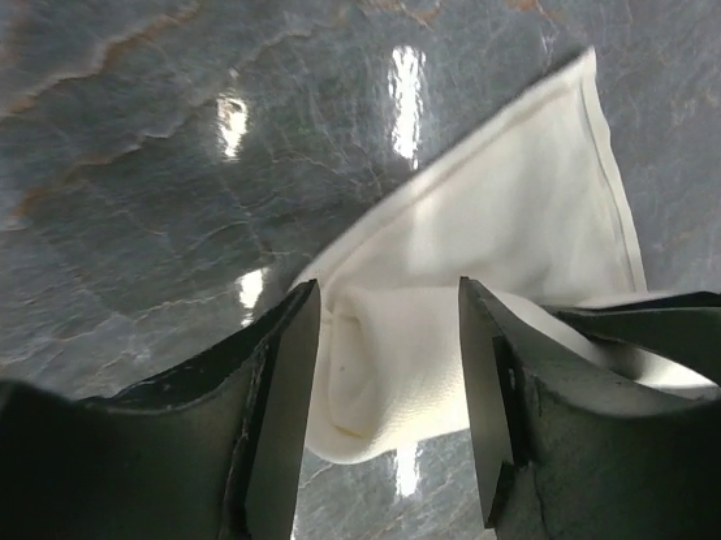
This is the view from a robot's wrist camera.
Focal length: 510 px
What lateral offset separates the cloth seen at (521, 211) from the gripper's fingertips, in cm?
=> right by 5.8 centimeters
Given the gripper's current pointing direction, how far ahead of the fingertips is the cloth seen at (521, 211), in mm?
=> 69 millimeters
